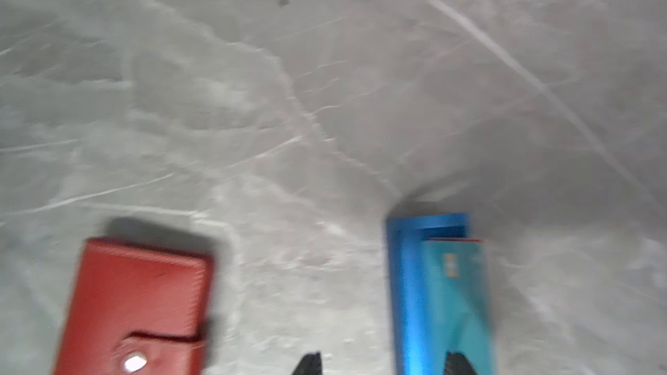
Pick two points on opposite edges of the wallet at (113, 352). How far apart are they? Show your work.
Actual span ≈ 7.7 cm
Edges: (61, 339), (201, 374)
Apparent span = sqrt((201 - 61)^2 + (374 - 339)^2) = 144 px
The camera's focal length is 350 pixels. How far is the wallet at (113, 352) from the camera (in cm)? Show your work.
Distance from the camera = focal length * actual span / apparent span = 350 * 7.7 / 144 = 18.7 cm
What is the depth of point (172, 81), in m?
0.228
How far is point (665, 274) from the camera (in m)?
0.207
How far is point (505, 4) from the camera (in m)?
0.229
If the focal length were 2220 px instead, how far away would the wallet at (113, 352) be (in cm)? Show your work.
Distance from the camera = focal length * actual span / apparent span = 2220 * 7.7 / 144 = 118.7 cm
